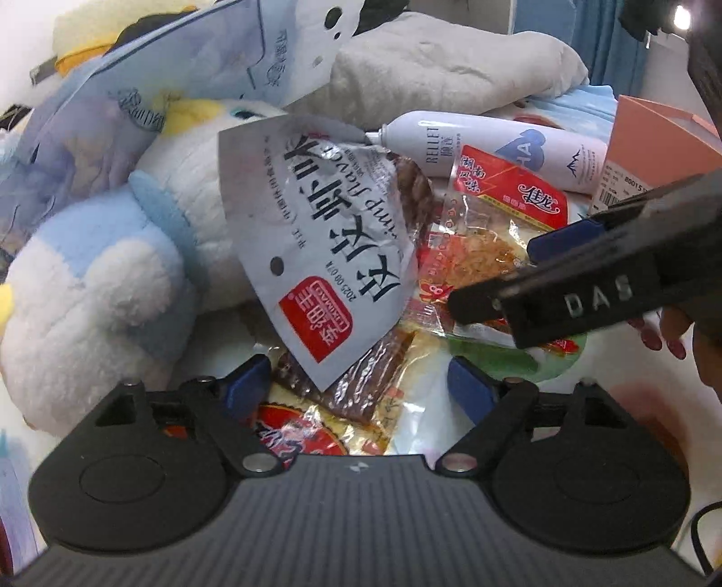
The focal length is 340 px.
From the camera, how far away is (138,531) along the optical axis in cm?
3.4

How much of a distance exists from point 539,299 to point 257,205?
0.11 m

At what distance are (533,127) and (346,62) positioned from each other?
7.75 inches

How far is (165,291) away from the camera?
0.326 feet

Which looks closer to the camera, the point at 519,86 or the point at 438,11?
the point at 519,86

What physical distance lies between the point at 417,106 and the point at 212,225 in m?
0.30

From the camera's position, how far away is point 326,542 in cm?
4.0

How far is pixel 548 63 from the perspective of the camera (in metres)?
0.43

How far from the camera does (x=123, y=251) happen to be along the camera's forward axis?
0.09 meters

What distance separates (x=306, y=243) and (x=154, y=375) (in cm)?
8.2

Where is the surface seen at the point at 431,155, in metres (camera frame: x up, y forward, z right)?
(0.104, 0.258, 0.057)

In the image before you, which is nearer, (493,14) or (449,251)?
(449,251)

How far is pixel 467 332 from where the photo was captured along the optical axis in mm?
168

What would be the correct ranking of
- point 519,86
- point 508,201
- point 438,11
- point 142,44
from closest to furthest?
1. point 142,44
2. point 508,201
3. point 519,86
4. point 438,11

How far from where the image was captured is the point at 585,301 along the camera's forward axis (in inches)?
3.29

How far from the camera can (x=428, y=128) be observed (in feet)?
0.83

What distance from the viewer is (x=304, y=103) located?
295 mm

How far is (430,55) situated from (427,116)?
0.26 meters

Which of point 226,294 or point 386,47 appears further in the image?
point 386,47

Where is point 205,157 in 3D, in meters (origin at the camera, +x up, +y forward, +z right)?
(0.055, 0.130, -0.068)

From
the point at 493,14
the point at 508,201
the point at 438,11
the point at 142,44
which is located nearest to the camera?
the point at 142,44

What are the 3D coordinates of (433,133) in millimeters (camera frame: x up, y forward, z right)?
(121, 251, 59)

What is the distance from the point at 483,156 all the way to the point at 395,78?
0.16m
